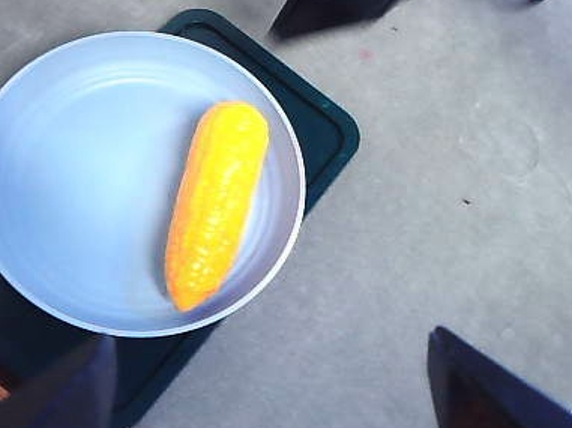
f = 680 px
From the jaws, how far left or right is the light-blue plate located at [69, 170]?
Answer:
The arm's lateral step to align the jaws with the light-blue plate is 13.4 cm left.
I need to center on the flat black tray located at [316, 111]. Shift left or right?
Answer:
Relative to my fingers, the flat black tray is on my right.
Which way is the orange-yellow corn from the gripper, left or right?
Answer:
Relative to my fingers, the orange-yellow corn is on my left.
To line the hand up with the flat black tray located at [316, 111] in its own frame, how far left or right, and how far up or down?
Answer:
In the gripper's own frame, pointing the fingers straight at the flat black tray located at [316, 111] calls for a shift of 2.9 cm right and 5.2 cm down.
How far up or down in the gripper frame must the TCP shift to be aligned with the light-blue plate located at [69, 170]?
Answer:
In the gripper's frame, the vertical correction needed to align with the light-blue plate located at [69, 170] is 7.5 cm down.
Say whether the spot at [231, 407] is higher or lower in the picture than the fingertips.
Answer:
In the picture, the spot at [231, 407] appears lower than the fingertips.
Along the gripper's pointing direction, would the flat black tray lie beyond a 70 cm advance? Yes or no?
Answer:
no
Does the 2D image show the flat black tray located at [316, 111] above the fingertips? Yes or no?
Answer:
Yes.
